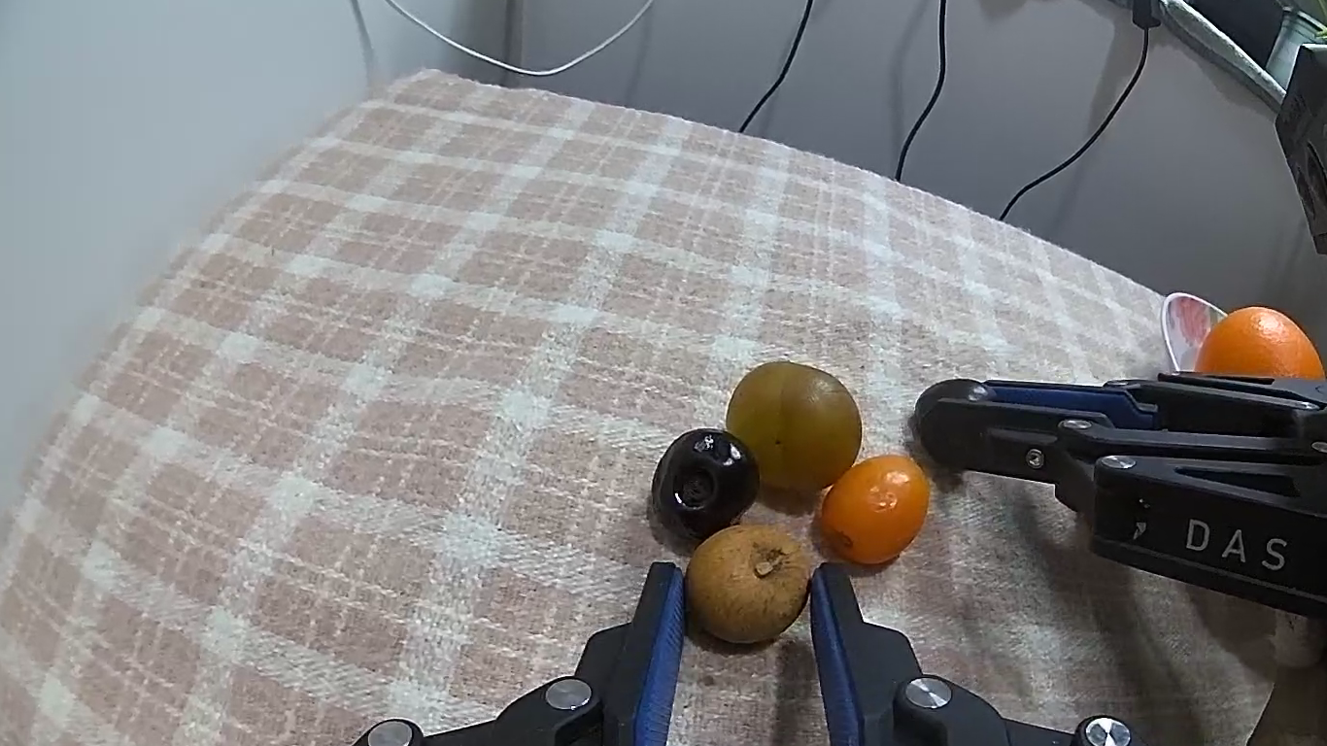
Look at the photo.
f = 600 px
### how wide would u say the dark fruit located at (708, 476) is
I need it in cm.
It measures about 2.4 centimetres.

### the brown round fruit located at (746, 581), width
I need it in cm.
About 2.5 centimetres, judging by the image.

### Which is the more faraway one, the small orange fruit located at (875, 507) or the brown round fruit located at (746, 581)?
Looks like the small orange fruit.

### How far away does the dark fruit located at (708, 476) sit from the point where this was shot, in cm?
Depth: 12.6 centimetres.

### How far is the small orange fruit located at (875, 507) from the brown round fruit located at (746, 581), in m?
Approximately 0.038 metres.

